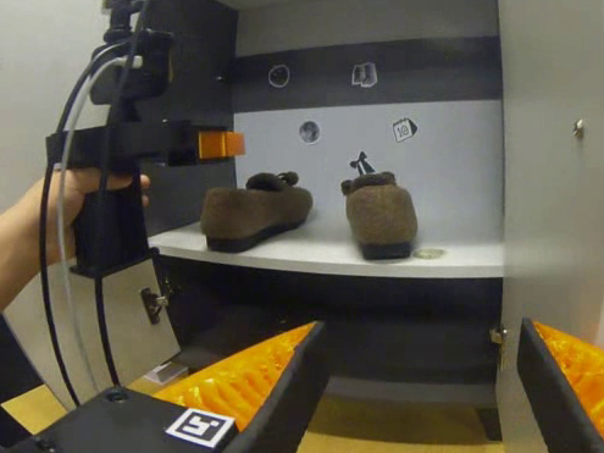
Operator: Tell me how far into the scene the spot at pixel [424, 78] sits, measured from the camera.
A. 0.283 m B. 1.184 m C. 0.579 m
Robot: C
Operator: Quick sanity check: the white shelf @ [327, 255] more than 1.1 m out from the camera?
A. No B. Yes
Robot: A
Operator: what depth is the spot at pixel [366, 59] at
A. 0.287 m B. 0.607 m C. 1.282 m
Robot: B
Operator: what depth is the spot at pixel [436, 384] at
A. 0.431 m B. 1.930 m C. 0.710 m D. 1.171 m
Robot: A
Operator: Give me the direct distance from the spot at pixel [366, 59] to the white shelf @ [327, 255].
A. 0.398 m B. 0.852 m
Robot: A
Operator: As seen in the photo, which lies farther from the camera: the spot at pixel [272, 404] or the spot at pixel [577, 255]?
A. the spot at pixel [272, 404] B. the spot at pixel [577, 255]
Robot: B
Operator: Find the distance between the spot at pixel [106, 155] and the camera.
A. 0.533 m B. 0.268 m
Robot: B
